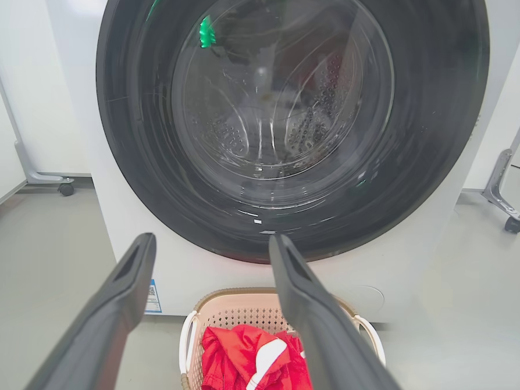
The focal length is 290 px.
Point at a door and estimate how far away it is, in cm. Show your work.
Location: (137, 136)
Edges: (103, 127), (473, 127)
Span in the image = 473 - 103 = 370 px
True span ≈ 45.1 cm
Depth = focal length × true span / span in the image = 290 × 45.1 / 370 = 35.3 cm
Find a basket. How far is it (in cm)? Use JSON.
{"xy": [224, 316], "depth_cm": 52.5}
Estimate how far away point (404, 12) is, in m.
0.287
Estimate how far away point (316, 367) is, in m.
0.067
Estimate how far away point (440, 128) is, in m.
0.329
